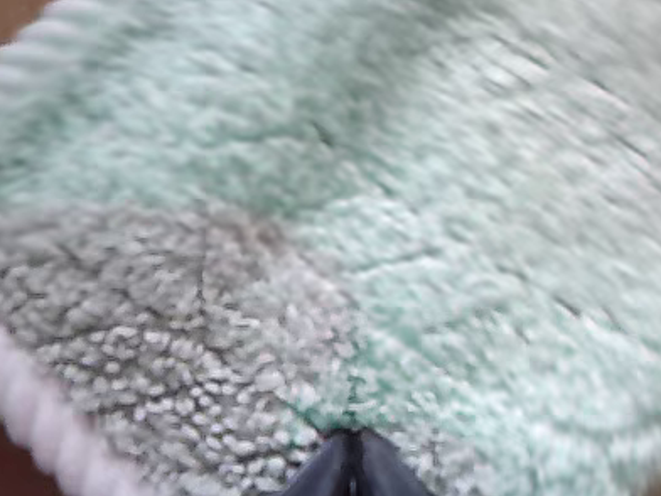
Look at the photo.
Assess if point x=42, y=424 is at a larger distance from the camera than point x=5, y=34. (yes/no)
No
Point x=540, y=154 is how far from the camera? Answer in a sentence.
Its depth is about 14.4 cm.
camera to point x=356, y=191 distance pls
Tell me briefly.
Maybe 13.9 cm.
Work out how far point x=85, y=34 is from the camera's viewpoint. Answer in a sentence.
It's roughly 14.6 cm from the lens.
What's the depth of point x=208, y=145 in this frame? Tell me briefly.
14.1 cm, roughly.
